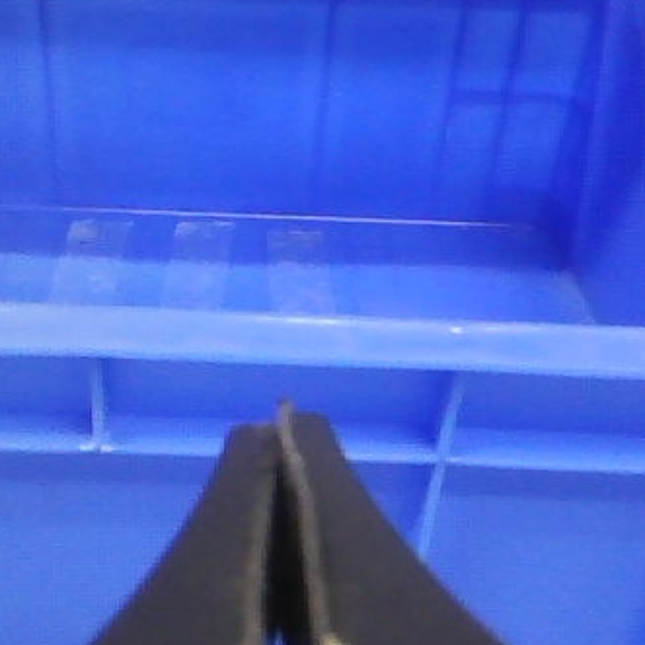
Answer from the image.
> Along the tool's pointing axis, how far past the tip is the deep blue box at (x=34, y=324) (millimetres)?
Something like 48 mm.
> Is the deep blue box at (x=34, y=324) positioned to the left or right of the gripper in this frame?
left
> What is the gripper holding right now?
Nothing, it looks empty.
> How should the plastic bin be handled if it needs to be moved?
Grip it firmly by its rim and keep it level while lifting.
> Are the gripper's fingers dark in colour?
Yes, they are dark.
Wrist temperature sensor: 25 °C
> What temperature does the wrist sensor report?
The wrist sensor reports 25 °C.
